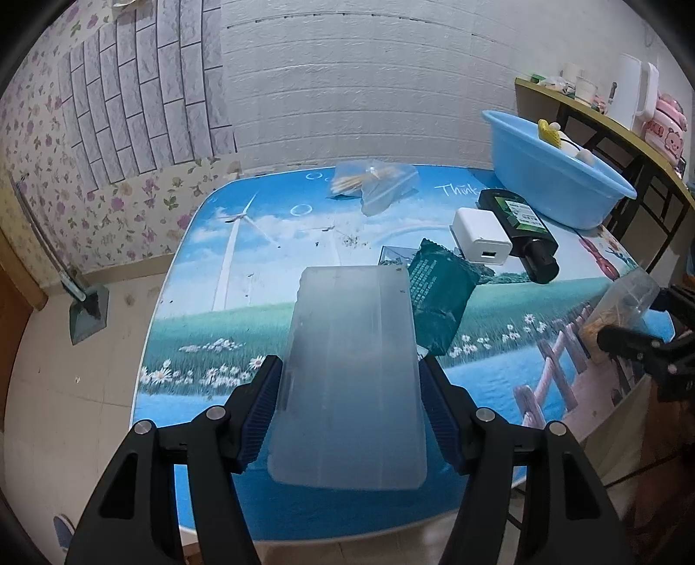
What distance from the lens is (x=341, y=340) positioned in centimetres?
11.4

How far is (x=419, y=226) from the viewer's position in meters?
0.23

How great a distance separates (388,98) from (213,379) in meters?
0.77

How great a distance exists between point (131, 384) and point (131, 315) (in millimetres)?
306

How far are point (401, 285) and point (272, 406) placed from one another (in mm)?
82

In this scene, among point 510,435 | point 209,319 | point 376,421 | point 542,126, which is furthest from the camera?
point 542,126

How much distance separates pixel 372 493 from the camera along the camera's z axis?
0.10 metres

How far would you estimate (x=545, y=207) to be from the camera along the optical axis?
0.24 metres

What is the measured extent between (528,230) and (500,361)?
4.99 inches

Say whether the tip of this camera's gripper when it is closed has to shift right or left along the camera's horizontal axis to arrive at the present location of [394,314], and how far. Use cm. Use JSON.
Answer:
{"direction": "right", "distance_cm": 2.1}

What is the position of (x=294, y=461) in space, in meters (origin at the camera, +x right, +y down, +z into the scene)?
(-0.020, 0.063, 0.082)

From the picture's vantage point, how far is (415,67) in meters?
0.52

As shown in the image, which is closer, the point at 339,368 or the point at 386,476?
the point at 386,476

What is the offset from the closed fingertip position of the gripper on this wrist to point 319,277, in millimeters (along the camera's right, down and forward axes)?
(-15, -42, 8)

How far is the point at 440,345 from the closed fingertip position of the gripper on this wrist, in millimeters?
54

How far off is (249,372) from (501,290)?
177mm

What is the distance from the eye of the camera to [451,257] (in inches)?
7.05

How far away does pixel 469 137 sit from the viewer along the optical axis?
27.62 inches

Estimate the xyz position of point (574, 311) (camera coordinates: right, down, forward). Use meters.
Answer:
(0.185, 0.017, 0.160)

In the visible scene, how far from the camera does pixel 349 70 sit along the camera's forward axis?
0.52 metres

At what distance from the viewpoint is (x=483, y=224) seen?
7.39 inches

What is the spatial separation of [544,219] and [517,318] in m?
0.19

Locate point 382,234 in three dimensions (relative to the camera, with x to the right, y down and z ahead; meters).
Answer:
(0.028, -0.046, 0.216)

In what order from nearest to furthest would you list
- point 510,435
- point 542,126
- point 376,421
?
point 510,435
point 376,421
point 542,126

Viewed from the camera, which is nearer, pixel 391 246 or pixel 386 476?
pixel 386 476

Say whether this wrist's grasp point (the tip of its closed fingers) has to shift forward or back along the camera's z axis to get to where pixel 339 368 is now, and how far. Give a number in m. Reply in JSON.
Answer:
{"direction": "back", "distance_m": 0.025}

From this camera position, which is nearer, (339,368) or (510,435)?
(510,435)
